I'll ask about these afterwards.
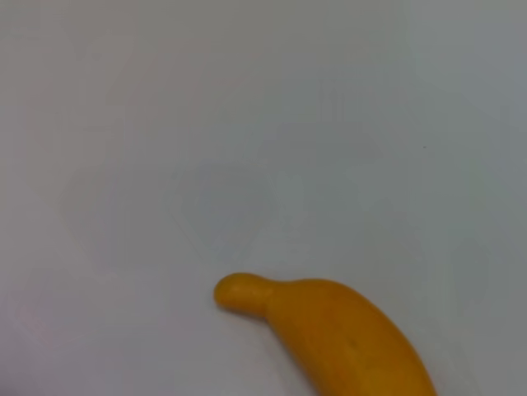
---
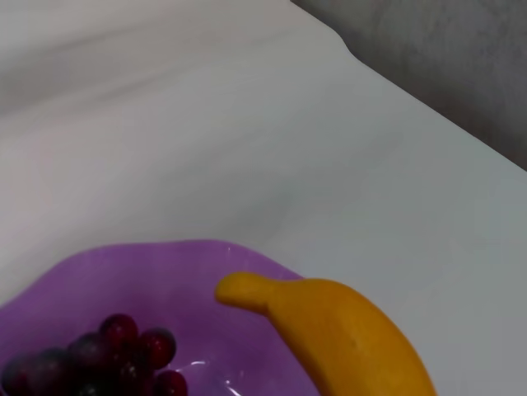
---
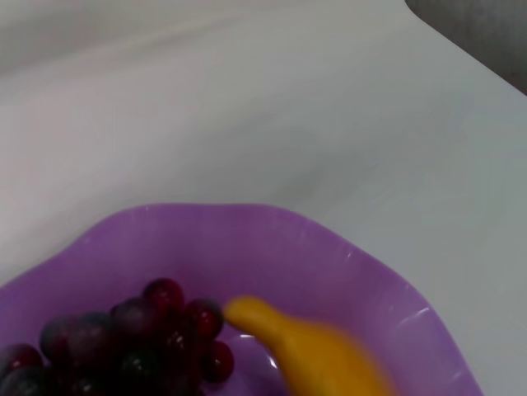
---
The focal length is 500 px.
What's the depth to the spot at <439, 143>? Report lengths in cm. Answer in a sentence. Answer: It's about 37.7 centimeters away.
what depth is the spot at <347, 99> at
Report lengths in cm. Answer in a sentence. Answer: I'd say 38.5 centimeters.
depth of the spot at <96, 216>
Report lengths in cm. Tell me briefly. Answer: 28.2 centimeters or so.
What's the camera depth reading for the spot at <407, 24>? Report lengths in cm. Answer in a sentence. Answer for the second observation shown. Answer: The camera is 53.8 centimeters from the spot at <407, 24>.
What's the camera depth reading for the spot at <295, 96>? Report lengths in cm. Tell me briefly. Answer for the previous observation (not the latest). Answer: Looks like 45.7 centimeters.
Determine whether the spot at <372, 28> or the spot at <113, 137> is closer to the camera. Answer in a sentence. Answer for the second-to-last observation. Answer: That's the spot at <113, 137>.
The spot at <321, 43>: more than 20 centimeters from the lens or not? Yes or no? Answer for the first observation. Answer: Yes.
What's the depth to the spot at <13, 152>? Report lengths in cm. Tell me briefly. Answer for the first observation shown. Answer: Approximately 28.0 centimeters.
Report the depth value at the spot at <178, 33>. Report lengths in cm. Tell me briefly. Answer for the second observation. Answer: Roughly 48.1 centimeters.
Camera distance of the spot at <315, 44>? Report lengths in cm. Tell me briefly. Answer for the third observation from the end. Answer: Around 31.2 centimeters.
